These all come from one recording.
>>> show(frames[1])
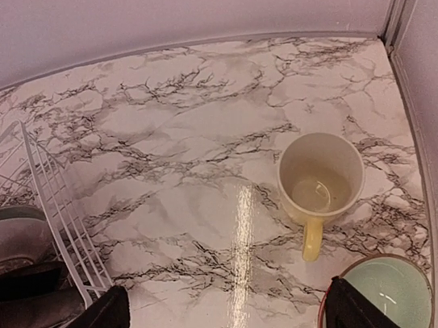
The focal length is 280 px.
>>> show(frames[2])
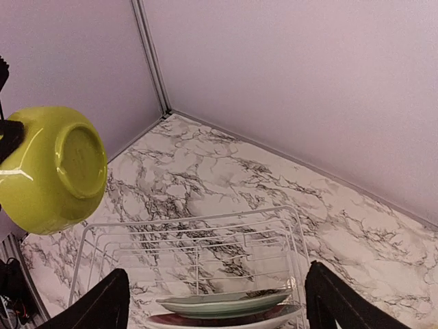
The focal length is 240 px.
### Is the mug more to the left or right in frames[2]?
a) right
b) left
b)

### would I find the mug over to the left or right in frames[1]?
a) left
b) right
b)

